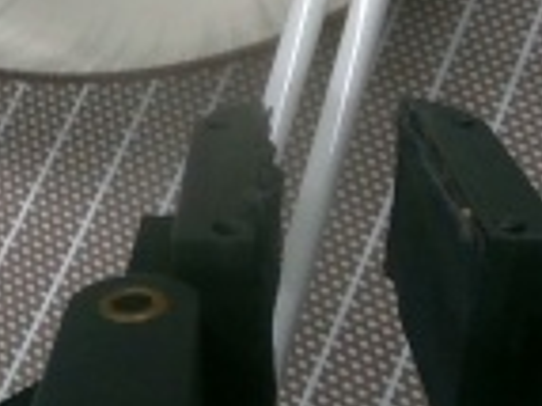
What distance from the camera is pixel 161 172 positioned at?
0.16m

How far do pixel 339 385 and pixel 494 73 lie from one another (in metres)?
0.06

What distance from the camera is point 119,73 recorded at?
129mm

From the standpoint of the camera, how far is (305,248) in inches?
4.47

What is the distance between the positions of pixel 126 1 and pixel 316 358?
0.246 ft

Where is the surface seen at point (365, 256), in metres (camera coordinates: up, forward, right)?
(-0.009, 0.152, 0.017)

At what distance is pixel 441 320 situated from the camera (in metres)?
0.08

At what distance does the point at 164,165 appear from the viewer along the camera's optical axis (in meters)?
0.16

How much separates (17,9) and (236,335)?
105 millimetres

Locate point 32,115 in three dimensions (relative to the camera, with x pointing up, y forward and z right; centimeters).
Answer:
(1.8, 16.4, -4.8)

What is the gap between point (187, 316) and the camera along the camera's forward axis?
6.7cm

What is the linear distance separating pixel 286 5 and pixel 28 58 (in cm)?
4.6

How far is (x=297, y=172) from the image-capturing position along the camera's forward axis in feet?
0.51

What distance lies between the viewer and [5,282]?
6.27 inches

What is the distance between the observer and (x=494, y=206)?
7.5cm

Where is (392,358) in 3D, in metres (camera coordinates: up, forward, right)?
(-0.027, 0.148, 0.021)
